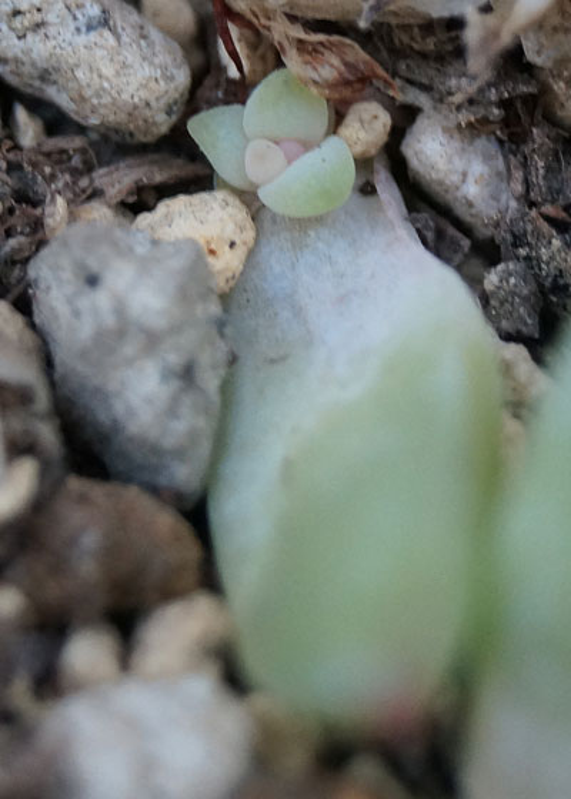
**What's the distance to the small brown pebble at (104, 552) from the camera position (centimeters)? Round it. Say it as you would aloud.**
Four centimetres

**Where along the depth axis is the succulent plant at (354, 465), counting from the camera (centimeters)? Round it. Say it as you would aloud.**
Four centimetres

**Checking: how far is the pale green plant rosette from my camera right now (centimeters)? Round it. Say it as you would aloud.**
Five centimetres

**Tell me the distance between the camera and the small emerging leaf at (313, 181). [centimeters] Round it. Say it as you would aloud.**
Five centimetres

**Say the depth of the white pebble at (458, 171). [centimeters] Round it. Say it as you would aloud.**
Six centimetres

